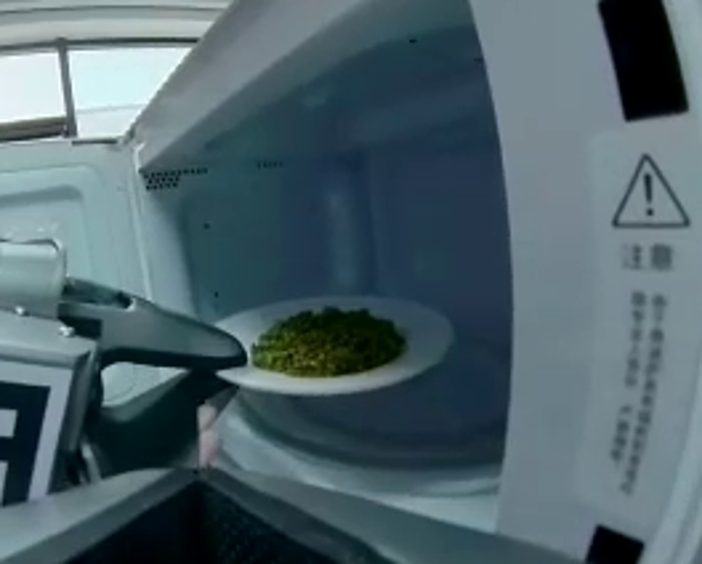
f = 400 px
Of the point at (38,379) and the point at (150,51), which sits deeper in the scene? The point at (150,51).
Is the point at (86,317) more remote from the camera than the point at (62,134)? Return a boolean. False
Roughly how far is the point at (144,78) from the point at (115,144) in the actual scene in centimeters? Approx. 257.6 centimeters.
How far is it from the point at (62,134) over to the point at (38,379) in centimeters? Approx. 260.4 centimeters.
